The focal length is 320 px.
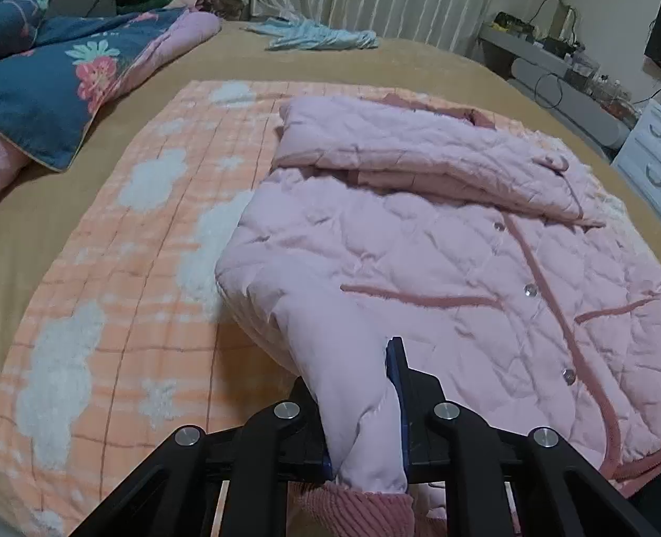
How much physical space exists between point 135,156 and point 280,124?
24.3cm

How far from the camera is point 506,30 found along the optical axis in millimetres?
1942

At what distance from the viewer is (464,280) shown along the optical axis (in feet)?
0.868

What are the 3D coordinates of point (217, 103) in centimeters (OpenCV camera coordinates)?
(-21.9, -30.8, 53.0)

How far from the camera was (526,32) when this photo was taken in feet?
6.218

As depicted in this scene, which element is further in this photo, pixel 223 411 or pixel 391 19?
pixel 391 19

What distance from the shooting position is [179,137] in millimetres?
447

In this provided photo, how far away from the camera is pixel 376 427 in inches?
2.72

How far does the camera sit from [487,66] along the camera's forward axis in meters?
2.338

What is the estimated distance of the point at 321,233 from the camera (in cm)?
28.5

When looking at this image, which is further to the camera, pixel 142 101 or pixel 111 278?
pixel 142 101

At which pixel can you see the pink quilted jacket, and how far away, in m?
(449, 272), 0.269 m

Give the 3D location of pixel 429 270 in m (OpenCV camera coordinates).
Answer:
(0.085, 0.001, 0.268)

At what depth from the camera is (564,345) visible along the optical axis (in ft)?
0.748

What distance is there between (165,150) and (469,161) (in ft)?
1.396

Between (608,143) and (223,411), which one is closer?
(223,411)

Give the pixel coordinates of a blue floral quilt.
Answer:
(39, 89)

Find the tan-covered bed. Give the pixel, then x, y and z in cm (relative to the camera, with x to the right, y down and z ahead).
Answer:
(418, 62), at (31.9, -80.4, 103.9)

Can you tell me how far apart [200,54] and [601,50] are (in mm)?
2493

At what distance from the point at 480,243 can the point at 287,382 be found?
0.232m

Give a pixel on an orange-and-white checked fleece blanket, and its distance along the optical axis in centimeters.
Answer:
(119,304), 24.0 centimeters
